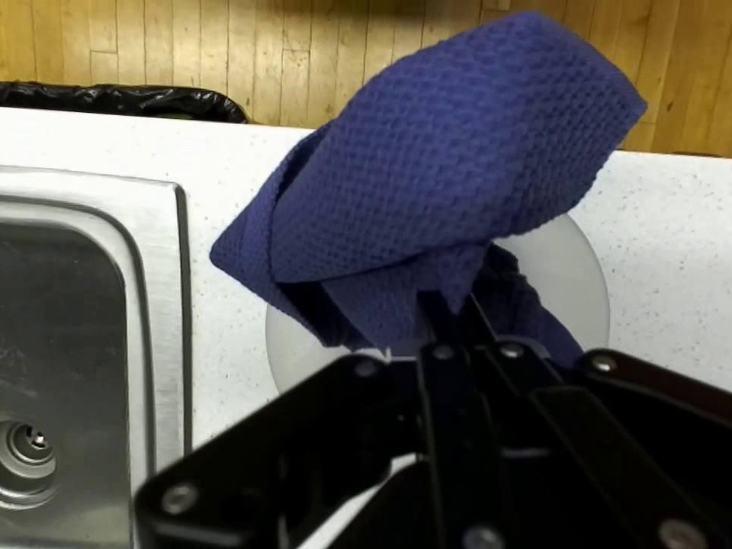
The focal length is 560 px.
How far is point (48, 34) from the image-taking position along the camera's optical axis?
3.791 feet

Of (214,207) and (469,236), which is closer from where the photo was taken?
(469,236)

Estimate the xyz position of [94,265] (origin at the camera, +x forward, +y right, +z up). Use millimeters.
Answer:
(450, -223, 7)

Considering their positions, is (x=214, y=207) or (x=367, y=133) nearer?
(x=367, y=133)

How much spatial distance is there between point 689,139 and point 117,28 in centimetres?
120.7

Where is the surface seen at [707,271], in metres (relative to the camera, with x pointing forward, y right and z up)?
(0.414, 0.245, 0.002)

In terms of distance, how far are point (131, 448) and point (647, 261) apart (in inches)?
16.28

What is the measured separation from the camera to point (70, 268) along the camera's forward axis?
46.2 cm

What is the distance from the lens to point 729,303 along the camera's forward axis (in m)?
0.421

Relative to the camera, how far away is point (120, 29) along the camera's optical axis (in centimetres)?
115.2

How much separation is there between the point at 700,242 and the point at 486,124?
0.345m

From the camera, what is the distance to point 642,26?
112.7 cm

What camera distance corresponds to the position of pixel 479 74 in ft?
0.438

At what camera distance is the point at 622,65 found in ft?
3.753

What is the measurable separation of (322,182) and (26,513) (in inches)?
22.50

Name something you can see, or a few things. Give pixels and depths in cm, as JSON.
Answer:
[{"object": "blue towel", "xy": [446, 160], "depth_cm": 13.6}, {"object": "white counter", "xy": [714, 275], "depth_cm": 41.5}, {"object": "steel sink", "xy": [160, 343], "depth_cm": 40.6}]

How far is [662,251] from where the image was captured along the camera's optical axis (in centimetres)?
40.8

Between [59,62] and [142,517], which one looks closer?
[142,517]
